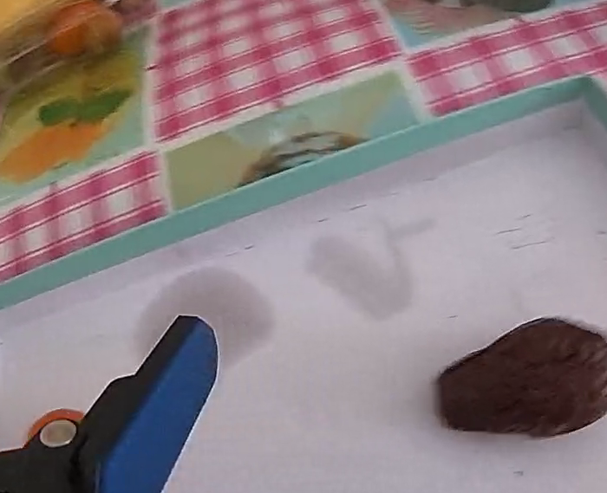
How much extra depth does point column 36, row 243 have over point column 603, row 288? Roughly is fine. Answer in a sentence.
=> The distance from the camera to point column 36, row 243 exceeds that to point column 603, row 288 by 3 inches.
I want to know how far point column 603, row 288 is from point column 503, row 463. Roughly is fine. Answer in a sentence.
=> Going straight from point column 603, row 288 to point column 503, row 463 covers 3 inches.
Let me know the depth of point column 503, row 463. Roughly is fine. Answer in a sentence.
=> The distance from the camera to point column 503, row 463 comes out to 6 inches.
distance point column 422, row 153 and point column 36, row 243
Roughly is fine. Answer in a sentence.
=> A string stretched from point column 422, row 153 to point column 36, row 243 would measure 7 inches.
